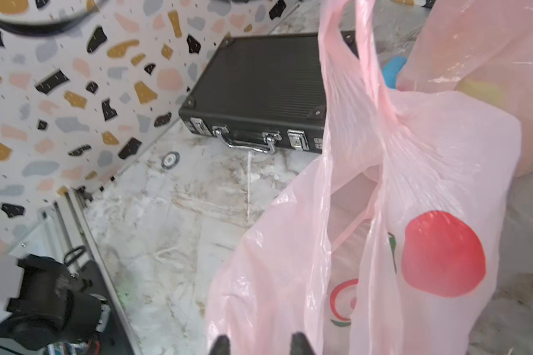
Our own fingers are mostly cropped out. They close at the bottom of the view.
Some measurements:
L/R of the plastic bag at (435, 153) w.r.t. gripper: right
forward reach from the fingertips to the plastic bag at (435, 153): 108 millimetres
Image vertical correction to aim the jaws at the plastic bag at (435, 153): up
